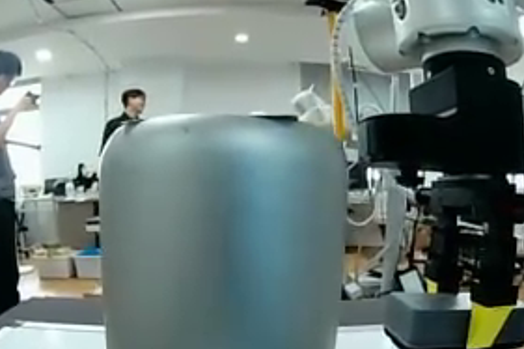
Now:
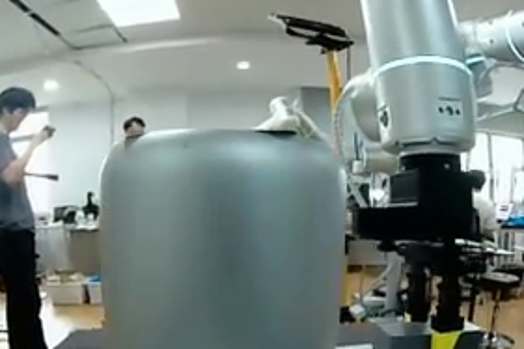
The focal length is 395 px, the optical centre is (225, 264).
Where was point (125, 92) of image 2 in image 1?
[120, 63]
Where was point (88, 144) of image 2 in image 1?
[81, 116]
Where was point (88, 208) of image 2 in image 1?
[78, 180]
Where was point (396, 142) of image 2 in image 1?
[419, 35]
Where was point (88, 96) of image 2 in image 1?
[81, 67]
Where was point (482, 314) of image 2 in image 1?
hidden
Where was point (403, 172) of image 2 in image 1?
[429, 80]
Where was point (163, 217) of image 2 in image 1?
moved
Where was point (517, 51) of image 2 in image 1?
out of view
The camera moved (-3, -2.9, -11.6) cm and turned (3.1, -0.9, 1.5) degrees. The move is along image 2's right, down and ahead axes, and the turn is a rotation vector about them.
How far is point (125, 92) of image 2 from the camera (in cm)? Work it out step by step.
In image 1: (120, 63)
Lens distortion: too large to triangulate
Depth ≈ 491.2 cm
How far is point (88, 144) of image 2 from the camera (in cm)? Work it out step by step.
In image 1: (81, 116)
Lens distortion: too large to triangulate
Depth ≈ 505.4 cm
